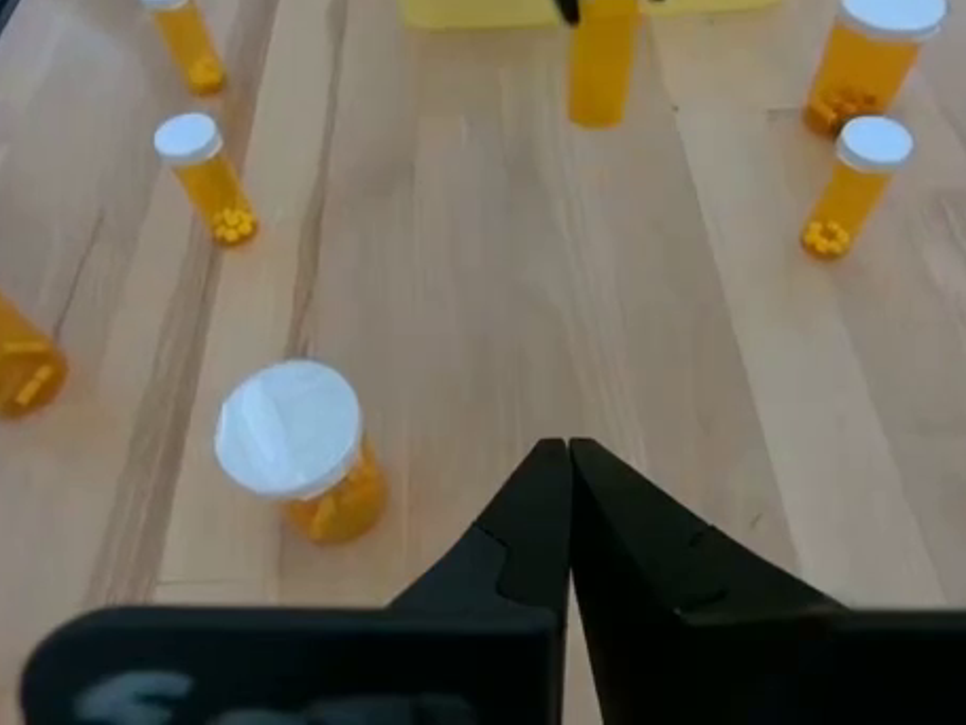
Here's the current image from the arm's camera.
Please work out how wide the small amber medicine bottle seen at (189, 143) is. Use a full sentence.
The width of the small amber medicine bottle seen at (189, 143) is 0.9in.
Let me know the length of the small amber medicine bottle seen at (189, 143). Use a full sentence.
Taking its longest dimension, the small amber medicine bottle seen at (189, 143) measures about 2.5in.
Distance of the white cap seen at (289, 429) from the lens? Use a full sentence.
The white cap seen at (289, 429) appears at a camera distance of 8.2in.
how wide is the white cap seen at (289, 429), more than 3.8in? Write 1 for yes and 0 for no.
0
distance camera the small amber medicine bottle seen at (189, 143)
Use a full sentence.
By my estimate, the small amber medicine bottle seen at (189, 143) is 11.4in from the camera.
